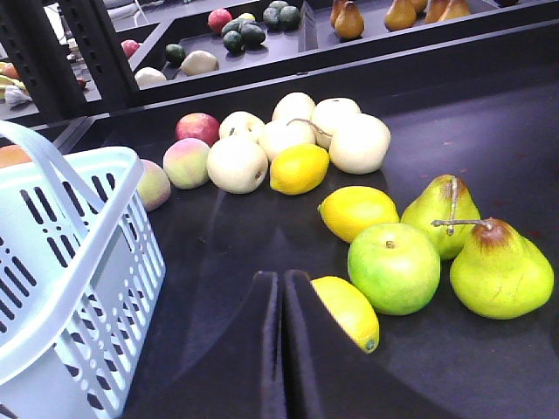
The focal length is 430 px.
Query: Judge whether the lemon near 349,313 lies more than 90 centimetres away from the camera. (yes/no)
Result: No
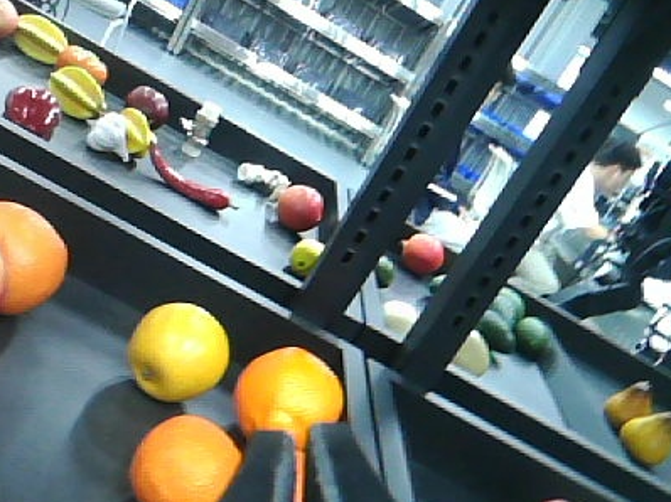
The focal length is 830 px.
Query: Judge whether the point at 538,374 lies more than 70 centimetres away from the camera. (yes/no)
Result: Yes
